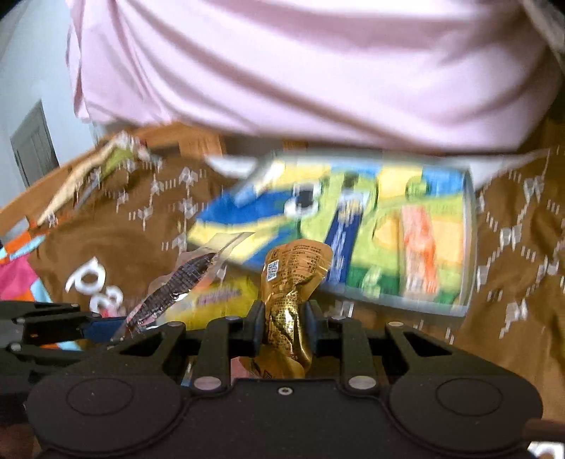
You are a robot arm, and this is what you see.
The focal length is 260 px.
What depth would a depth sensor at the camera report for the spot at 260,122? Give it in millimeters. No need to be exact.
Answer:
440
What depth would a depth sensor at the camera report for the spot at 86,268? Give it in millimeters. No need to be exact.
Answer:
315
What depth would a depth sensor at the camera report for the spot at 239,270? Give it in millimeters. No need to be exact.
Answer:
318
